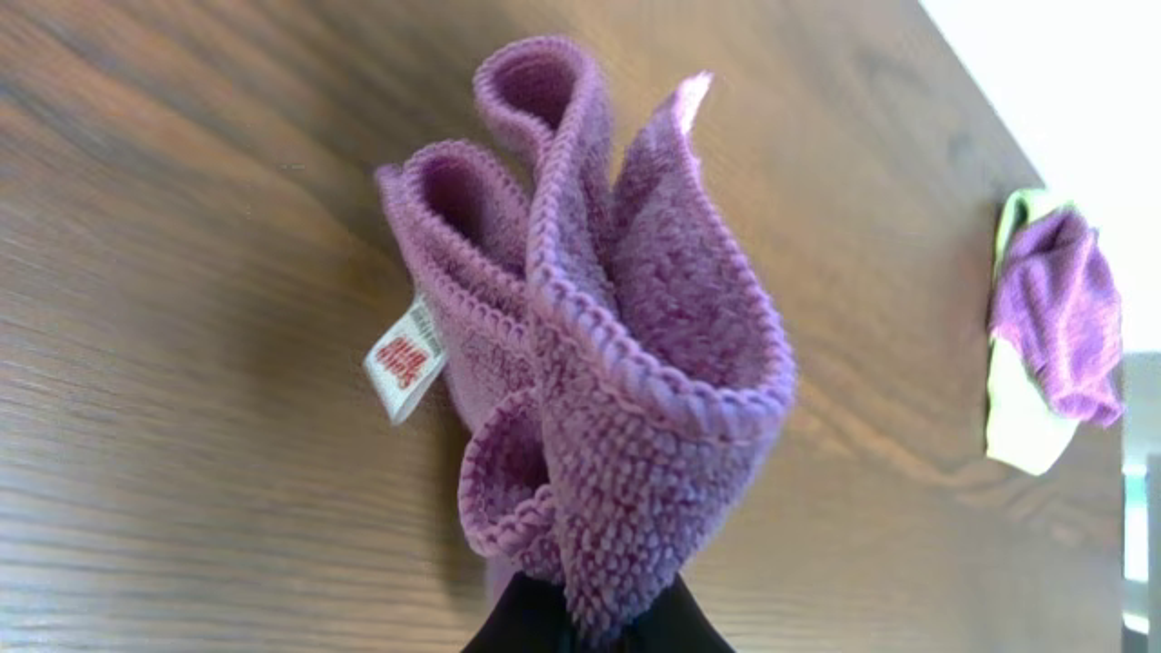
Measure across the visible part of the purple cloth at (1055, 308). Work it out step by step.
Actual span ≈ 17.0 cm
Opposite edges: (1054, 215), (1058, 412)
Span in the image = √((1058 - 1054)² + (412 - 215)²) = 197 px
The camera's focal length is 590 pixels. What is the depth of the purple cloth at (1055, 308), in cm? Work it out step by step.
Depth = focal length · actual span / span in the image = 590 · 17.0 / 197 = 50.9 cm
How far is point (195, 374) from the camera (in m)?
0.151
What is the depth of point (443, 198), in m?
0.151
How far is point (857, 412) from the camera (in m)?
0.345
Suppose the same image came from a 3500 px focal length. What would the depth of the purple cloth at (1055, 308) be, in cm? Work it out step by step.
Depth = focal length · actual span / span in the image = 3500 · 17.0 / 197 = 302.0 cm
